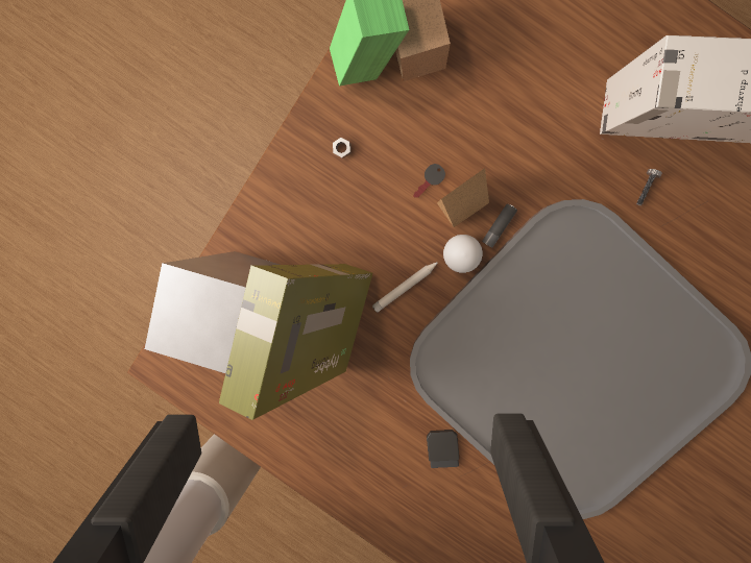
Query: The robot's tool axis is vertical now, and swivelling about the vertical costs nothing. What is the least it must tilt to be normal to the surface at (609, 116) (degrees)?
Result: 90°
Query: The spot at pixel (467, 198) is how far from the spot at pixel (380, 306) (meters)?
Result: 0.16 m
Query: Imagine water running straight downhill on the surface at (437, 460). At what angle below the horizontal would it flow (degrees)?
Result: 6°
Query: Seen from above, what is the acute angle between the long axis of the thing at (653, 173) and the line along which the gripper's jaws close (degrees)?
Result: 68°
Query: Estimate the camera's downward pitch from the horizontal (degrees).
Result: 81°
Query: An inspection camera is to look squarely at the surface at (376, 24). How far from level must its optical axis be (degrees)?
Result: 70°
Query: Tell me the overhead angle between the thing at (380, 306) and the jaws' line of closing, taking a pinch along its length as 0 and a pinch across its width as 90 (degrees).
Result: 37°
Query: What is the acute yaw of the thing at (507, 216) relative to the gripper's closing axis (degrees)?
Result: 58°
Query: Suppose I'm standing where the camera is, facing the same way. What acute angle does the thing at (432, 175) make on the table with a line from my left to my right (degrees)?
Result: 47°
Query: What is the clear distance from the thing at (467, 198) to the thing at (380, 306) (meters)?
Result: 0.04 m
